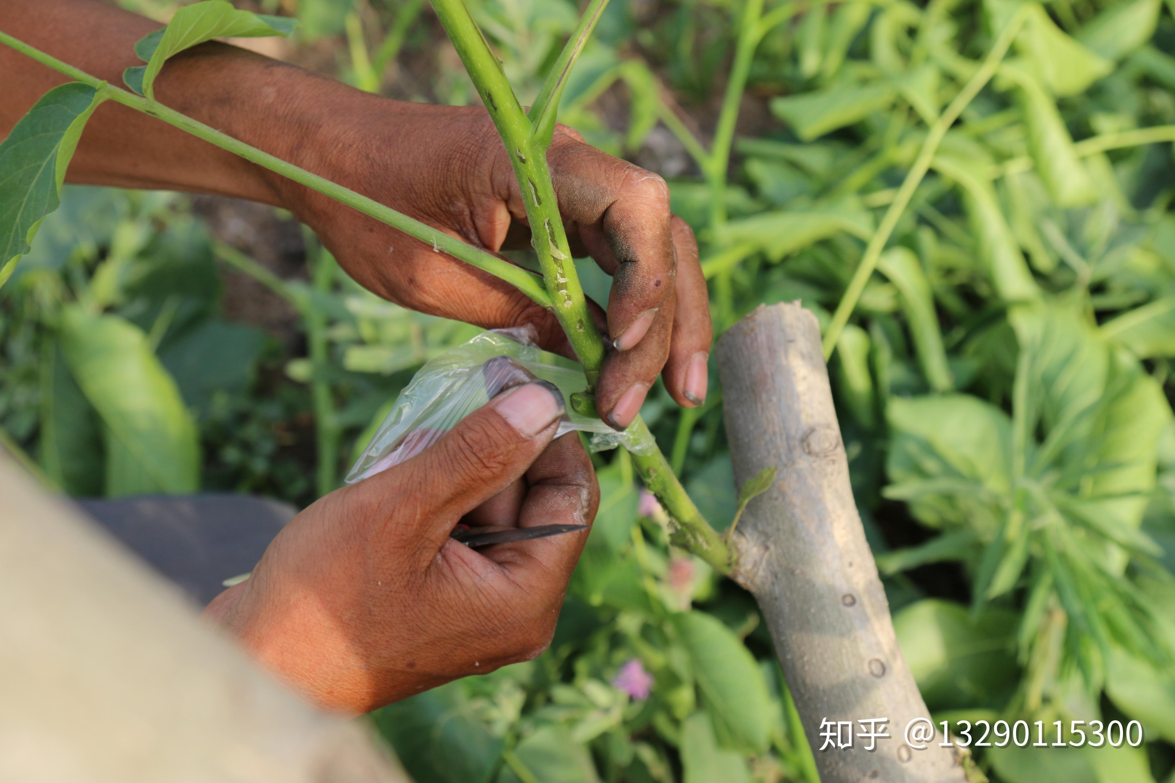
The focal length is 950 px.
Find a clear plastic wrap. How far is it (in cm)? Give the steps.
Pixel: (470, 392)
Edges: (376, 430), (585, 381)
Size in the image = sqrt((585 - 376)**2 + (430 - 381)**2) = 215 px
True size ~ 7.3 cm
Distance = focal length * true size / size in the image = 950 * 7.3 / 215 = 32.3 cm
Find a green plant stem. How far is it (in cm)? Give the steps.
Pixel: (918, 179)
Edges: (826, 358), (1023, 6)
Size in the image = sqrt((1023 - 826)**2 + (358 - 6)**2) = 403 px
True size ~ 20.5 cm
Distance = focal length * true size / size in the image = 950 * 20.5 / 403 = 48.3 cm
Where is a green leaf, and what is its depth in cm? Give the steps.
Pixel: (132, 406)
Edges: (75, 305), (174, 491)
Size in the image = sqrt((174 - 75)**2 + (491 - 305)**2) = 211 px
True size ~ 13.2 cm
Distance = focal length * true size / size in the image = 950 * 13.2 / 211 = 59.4 cm
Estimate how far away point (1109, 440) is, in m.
0.479
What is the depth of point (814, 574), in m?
0.313
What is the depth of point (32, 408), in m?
0.637
